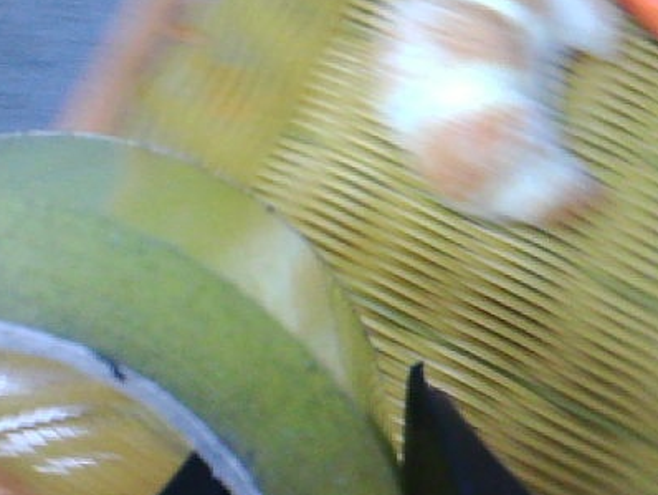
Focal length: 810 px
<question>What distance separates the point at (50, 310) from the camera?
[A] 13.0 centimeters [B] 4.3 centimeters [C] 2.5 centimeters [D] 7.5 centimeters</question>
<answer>[D]</answer>
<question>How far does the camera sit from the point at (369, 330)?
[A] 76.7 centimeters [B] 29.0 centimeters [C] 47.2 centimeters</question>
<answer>[B]</answer>
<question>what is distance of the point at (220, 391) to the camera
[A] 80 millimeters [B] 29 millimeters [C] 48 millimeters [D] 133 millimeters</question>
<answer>[A]</answer>
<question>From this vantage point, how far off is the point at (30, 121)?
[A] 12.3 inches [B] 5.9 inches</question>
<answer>[A]</answer>
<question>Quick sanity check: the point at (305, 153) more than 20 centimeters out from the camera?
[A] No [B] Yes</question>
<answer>[B]</answer>
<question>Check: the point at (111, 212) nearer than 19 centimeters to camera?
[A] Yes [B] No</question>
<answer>[A]</answer>
